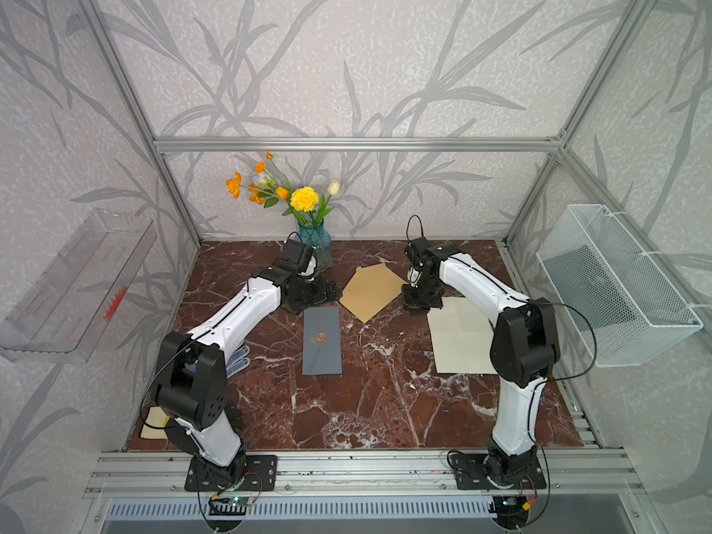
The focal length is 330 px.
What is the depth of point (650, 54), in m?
0.716
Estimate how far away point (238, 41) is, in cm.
78.6
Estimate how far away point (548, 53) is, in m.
0.808
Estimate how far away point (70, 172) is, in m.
0.696
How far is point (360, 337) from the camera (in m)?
0.975
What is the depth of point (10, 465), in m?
0.572
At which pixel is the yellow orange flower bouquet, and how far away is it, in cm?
(265, 186), 102.9 cm
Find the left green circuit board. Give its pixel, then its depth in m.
(232, 505), 0.725 m
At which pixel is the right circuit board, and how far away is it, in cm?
(511, 513), 70.2 cm
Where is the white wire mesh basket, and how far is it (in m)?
(636, 320), 0.607 m
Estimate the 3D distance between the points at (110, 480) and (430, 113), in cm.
121.6
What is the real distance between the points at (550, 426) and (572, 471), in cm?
9.8
